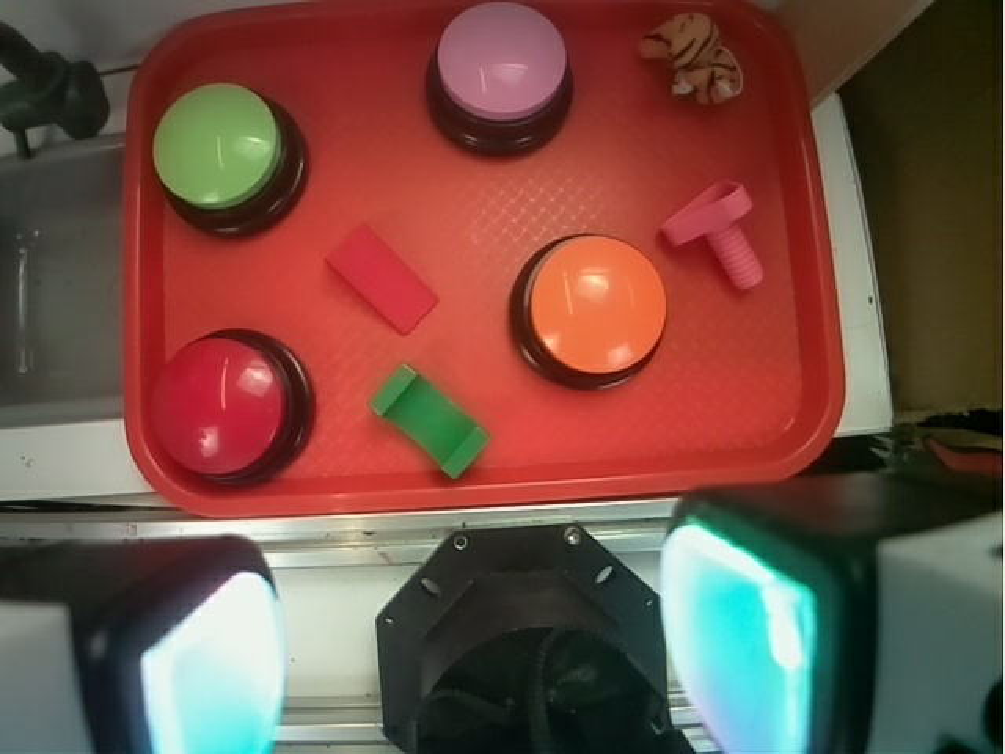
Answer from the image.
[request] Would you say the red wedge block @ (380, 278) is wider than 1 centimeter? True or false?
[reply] true
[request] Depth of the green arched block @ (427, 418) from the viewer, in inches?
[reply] 11.4
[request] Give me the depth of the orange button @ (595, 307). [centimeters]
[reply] 26.9
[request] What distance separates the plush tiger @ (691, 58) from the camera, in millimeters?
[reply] 276
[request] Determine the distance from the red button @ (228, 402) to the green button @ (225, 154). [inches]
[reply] 5.3
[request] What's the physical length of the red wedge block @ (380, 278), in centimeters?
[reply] 6.5
